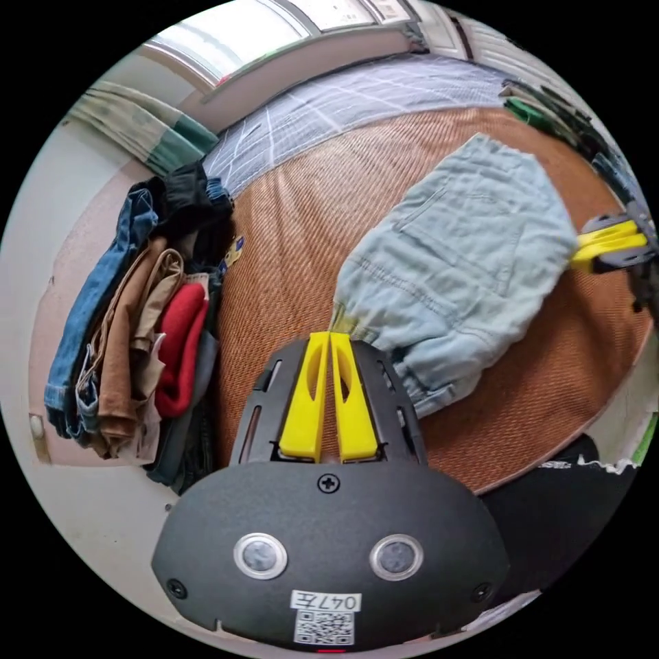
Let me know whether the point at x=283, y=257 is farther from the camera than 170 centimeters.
No.
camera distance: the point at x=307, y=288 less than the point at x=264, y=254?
Yes.
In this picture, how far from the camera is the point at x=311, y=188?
Approximately 90.1 centimeters.
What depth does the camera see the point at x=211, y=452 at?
Approximately 74.9 centimeters.
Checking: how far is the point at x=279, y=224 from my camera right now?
Approximately 91.7 centimeters.
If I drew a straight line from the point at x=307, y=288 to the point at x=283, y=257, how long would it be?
Approximately 23.4 centimeters.
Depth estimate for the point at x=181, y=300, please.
Approximately 67.9 centimeters.
